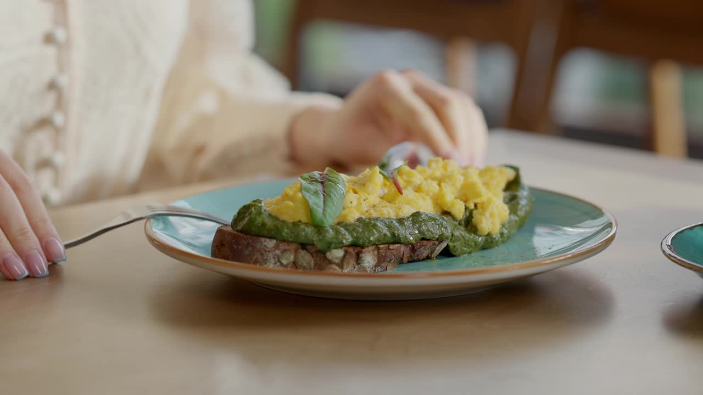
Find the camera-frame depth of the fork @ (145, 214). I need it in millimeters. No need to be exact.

680

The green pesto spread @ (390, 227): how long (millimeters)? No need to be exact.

159

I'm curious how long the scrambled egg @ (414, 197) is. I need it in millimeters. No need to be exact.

147

